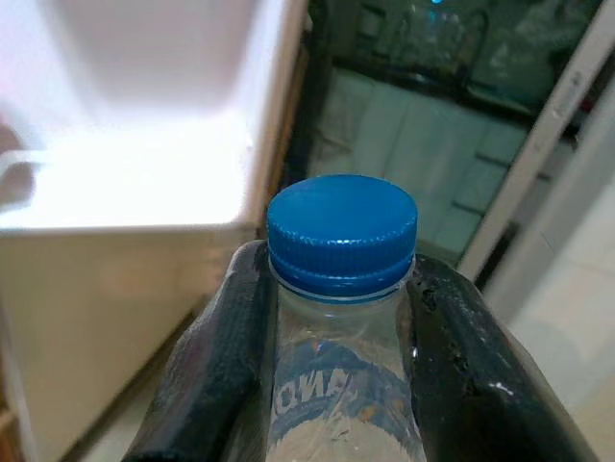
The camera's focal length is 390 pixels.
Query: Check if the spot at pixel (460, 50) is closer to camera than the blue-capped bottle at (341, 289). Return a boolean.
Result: false
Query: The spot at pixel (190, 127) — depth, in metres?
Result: Its depth is about 0.326m.
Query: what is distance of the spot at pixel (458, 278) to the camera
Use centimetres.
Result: Around 7.3cm.
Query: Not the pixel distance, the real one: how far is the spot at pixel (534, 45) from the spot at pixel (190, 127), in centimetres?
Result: roughly 83.4cm
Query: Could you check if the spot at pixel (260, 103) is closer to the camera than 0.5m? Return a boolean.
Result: true
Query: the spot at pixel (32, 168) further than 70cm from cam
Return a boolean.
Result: false
